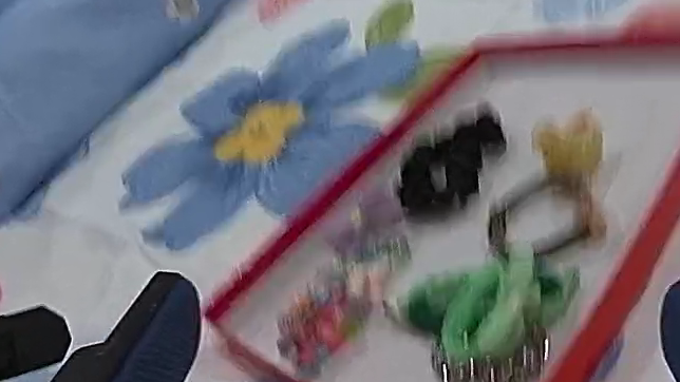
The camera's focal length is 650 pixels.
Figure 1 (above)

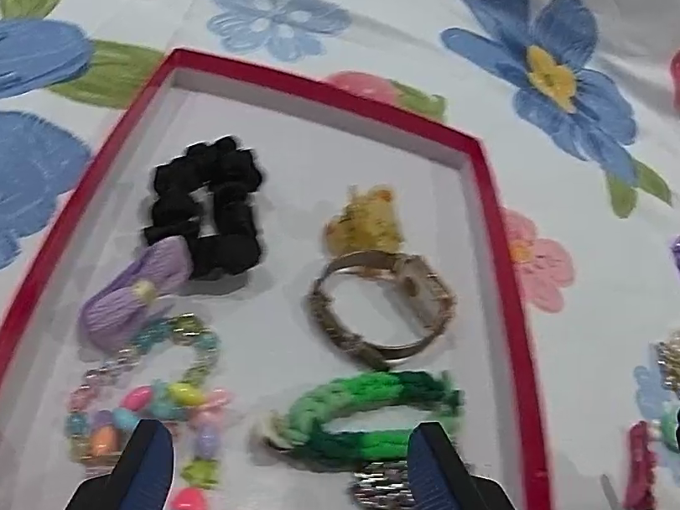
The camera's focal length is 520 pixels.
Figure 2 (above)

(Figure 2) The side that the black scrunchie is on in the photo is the left.
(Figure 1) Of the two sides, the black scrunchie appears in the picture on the right.
